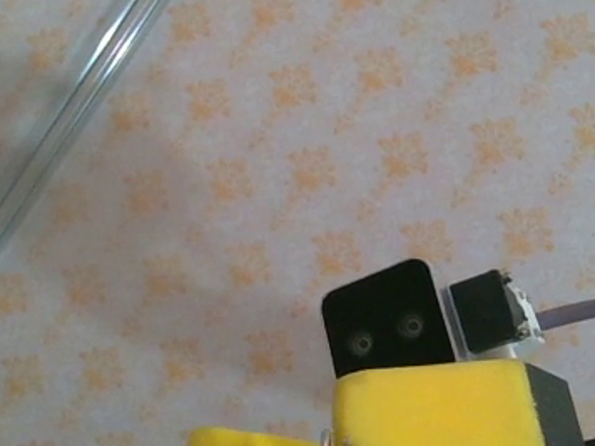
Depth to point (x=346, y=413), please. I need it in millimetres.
107 mm

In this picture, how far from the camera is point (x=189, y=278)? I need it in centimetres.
70.5 cm

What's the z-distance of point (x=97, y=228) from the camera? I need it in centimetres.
73.5 cm

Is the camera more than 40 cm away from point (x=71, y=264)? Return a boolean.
true

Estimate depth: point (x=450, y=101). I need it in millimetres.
671 mm

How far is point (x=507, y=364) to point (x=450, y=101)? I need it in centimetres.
58.8 cm

